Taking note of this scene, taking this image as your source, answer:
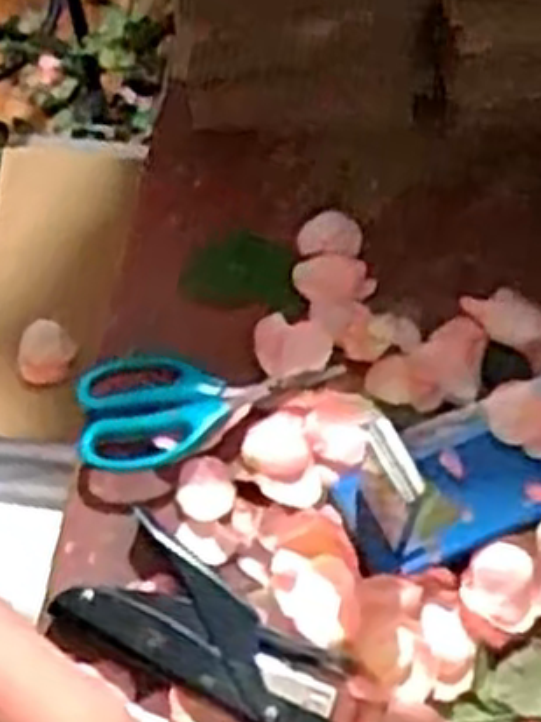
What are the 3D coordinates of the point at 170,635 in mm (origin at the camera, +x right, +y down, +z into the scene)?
(-52, 141, 659)

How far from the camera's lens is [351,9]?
0.76m

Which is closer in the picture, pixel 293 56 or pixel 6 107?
pixel 293 56

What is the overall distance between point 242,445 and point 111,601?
11.7cm

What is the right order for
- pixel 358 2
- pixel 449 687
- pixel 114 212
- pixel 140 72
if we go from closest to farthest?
pixel 449 687 → pixel 358 2 → pixel 114 212 → pixel 140 72

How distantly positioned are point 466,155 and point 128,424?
0.28 metres

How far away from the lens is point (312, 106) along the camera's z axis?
2.625 ft

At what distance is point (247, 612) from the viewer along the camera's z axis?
66.6 centimetres

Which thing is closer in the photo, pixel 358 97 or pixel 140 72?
pixel 358 97

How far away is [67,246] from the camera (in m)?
0.86

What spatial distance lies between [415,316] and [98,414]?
0.20 m

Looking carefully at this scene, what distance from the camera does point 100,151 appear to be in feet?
2.85

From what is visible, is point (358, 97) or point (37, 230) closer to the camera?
point (358, 97)

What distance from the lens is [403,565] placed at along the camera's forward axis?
2.178 ft

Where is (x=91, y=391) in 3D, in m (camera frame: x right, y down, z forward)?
(-0.103, 0.017, 0.720)

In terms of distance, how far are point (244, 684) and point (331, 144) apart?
1.138 ft

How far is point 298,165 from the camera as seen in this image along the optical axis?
0.82 m

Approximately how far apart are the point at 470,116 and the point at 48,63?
3.761 ft

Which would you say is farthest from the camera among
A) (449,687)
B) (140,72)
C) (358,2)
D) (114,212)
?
(140,72)

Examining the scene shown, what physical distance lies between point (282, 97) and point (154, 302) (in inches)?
6.11

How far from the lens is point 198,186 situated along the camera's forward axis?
81.7 cm

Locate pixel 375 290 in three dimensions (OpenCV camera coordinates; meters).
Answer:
(0.063, -0.044, 0.770)

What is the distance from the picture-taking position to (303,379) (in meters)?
0.74
